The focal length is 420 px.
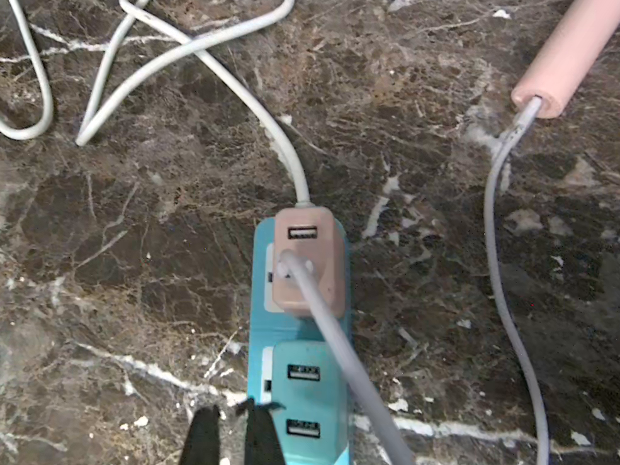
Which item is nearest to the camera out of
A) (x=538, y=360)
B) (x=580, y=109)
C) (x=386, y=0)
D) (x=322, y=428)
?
(x=322, y=428)

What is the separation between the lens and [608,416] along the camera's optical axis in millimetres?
224

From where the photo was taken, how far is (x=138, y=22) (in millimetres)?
321

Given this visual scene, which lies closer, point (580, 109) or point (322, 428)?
point (322, 428)

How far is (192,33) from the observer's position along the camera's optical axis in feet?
1.02

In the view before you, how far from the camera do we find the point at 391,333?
24.2 cm

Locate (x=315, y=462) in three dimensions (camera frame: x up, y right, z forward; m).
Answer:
(-0.076, 0.000, 0.164)

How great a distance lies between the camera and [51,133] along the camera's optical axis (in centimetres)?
30.8

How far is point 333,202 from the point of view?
26.3 centimetres

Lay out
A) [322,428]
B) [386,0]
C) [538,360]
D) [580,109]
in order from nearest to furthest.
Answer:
1. [322,428]
2. [538,360]
3. [580,109]
4. [386,0]

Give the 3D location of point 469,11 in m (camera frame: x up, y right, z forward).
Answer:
(0.131, 0.097, 0.280)

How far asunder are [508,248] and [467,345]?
0.168 feet

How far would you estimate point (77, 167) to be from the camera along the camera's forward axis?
296mm

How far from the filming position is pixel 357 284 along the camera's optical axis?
0.822ft

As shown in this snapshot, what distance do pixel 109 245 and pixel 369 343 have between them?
0.586ft

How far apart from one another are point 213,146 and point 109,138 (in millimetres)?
89

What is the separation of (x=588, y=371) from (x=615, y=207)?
0.08m

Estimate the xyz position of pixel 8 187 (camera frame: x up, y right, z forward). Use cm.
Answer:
(3.3, -24.5, 30.2)

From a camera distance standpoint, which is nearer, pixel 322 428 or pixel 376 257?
pixel 322 428

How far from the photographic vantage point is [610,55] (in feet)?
0.85

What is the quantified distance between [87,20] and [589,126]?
371mm

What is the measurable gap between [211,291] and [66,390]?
0.371 ft
